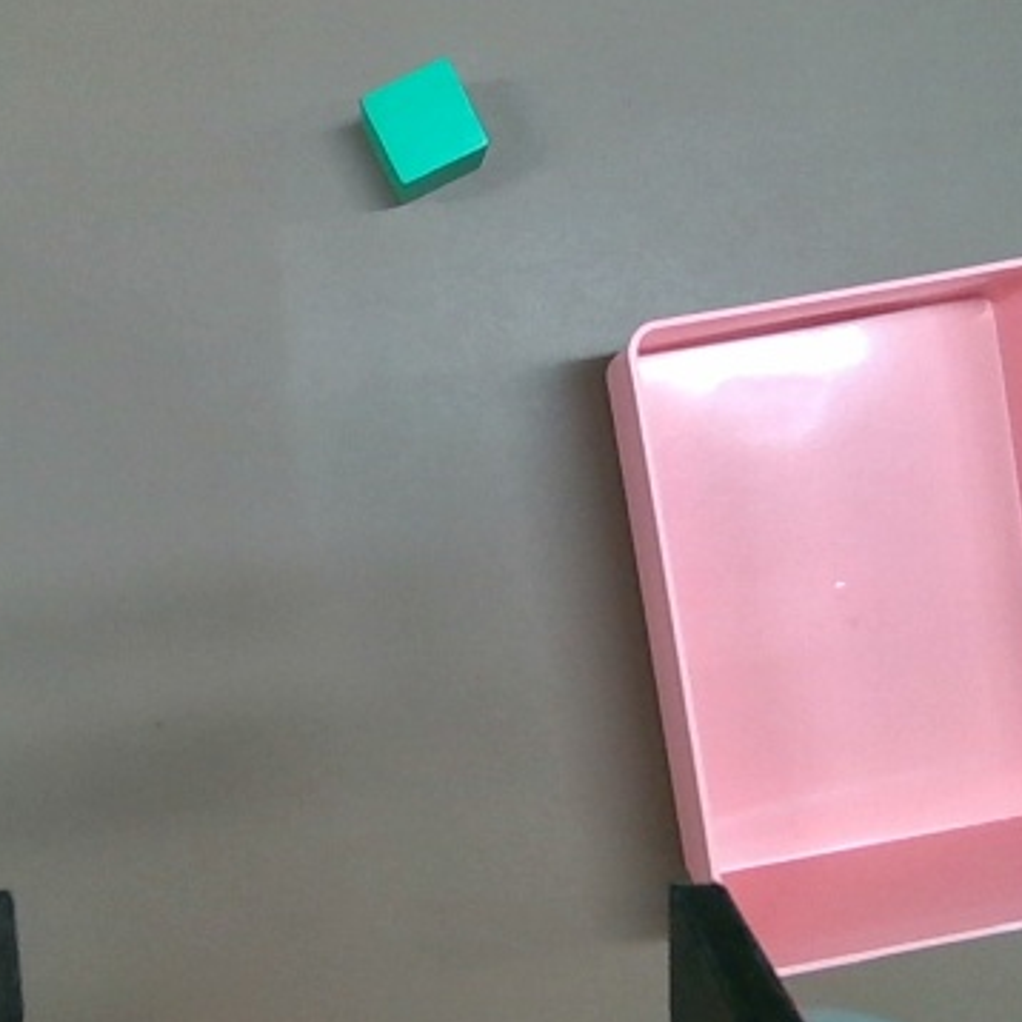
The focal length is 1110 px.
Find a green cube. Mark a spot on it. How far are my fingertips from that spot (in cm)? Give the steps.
Where the fingertips would meet: at (345, 903), depth: about 16.4 cm
Green cube: at (421, 118), depth: about 54.9 cm
Forward = object depth - fingertip depth = 54.9 - 16.4 = 38.5 cm
Right of the fingertips: about 1.2 cm
Down from the fingertips: about -25.0 cm
Straight-line distance = sqrt(forward^2 + right^2 + down^2) = sqrt(38.5^2 + 1.2^2 + (-25.0)^2) = 45.9 cm
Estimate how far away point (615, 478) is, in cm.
61.8
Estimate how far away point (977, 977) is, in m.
0.644
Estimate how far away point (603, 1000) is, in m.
0.639
